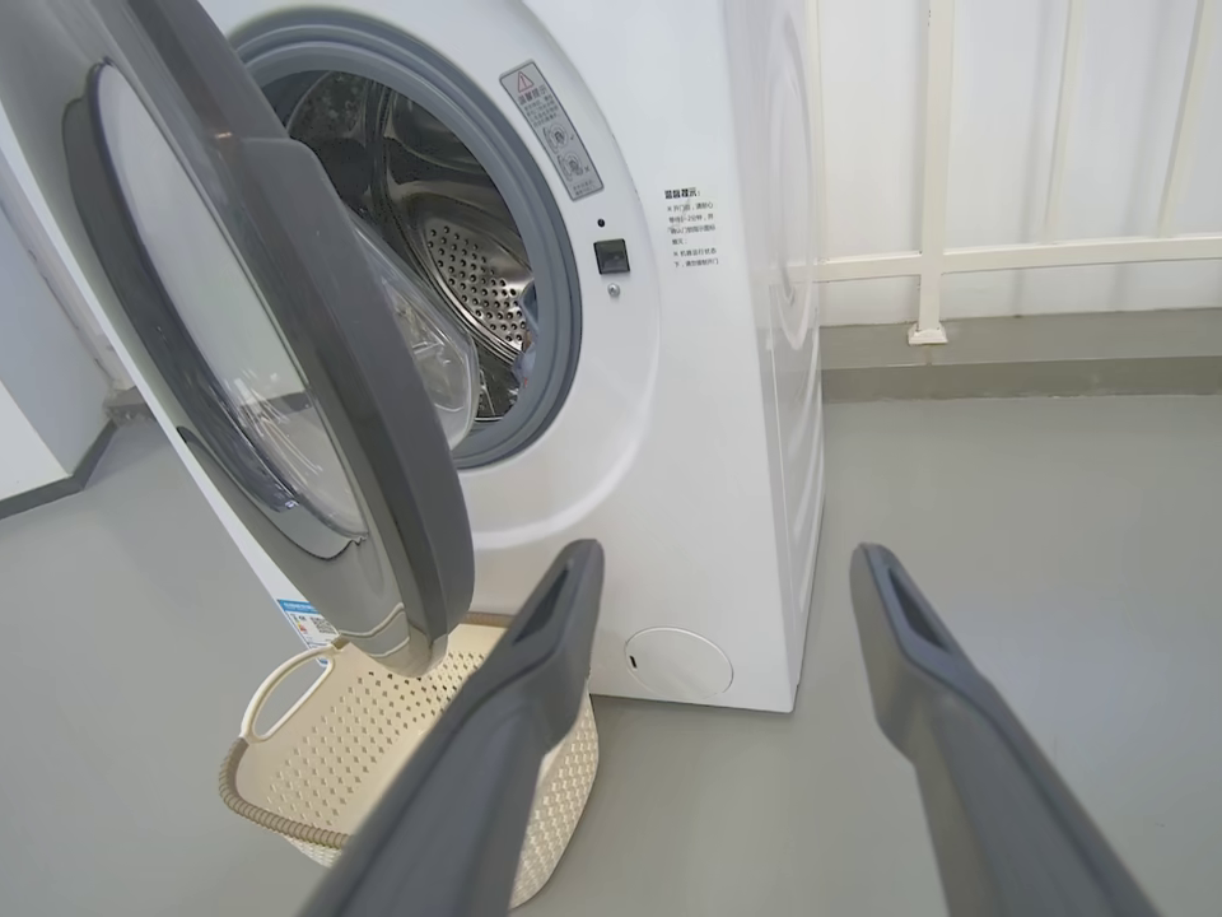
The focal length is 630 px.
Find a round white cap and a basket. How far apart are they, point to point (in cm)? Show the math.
Round white cap: pixel (679, 664), depth: about 57.7 cm
Basket: pixel (377, 739), depth: about 61.7 cm
Gap in the image plane: about 31.5 cm
Depth gap = 61.7 - 57.7 = 4.0 cm
Total distance = sqrt(gap in the image plane^2 + depth gap^2) = sqrt(31.5^2 + 4.0^2) = 31.8 cm
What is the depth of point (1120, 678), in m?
0.592
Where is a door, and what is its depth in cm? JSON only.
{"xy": [364, 420], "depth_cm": 22.9}
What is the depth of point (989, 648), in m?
0.646
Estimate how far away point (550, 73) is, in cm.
35.6
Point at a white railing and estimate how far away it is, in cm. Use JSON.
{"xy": [1166, 242], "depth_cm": 102.9}
